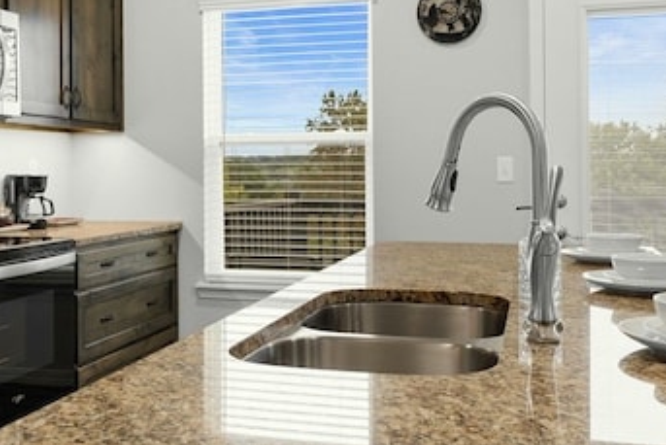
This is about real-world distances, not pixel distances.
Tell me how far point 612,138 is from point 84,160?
2584 mm

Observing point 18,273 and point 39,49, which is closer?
point 18,273

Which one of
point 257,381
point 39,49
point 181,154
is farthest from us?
point 181,154

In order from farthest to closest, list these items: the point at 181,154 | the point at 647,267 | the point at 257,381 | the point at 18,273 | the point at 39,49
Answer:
the point at 181,154 → the point at 39,49 → the point at 18,273 → the point at 647,267 → the point at 257,381

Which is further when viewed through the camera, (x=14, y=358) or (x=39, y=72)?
(x=39, y=72)

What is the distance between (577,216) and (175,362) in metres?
2.87

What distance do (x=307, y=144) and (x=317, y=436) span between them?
10.8ft

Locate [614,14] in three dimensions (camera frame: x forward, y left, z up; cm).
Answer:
(365, -123, 91)

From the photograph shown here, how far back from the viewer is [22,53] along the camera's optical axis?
11.2 ft

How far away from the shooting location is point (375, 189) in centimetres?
396

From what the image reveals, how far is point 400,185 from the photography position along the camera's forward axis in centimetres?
394

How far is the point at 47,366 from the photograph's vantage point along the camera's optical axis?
3182mm

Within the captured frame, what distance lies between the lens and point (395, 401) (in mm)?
976

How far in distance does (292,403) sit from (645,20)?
319 centimetres

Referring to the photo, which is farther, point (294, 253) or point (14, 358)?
point (294, 253)

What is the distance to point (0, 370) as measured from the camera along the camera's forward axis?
2823 millimetres

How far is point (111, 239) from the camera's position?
357 cm

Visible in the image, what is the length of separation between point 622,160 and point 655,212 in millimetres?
259

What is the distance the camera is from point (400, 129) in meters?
3.91

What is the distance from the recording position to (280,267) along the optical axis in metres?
4.16

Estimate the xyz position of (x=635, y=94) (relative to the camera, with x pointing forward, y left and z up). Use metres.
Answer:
(3.63, -1.30, 0.55)

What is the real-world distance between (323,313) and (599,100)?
2377mm

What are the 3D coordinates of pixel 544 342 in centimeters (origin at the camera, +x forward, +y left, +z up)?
(127, -31, -18)
